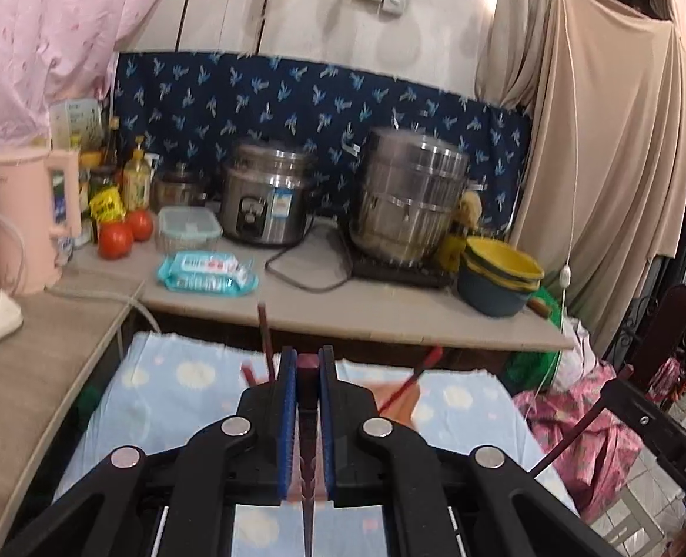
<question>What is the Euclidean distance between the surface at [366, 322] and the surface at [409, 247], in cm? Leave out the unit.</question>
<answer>25.2</answer>
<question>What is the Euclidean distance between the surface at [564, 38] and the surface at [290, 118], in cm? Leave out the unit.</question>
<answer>101.6</answer>
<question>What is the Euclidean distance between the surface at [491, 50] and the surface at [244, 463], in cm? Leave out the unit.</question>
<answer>144.2</answer>
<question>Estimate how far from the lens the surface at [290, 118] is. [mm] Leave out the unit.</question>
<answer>1037</answer>
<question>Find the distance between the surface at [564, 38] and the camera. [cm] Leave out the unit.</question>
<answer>86.5</answer>
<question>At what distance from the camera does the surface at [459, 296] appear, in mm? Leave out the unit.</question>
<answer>954</answer>
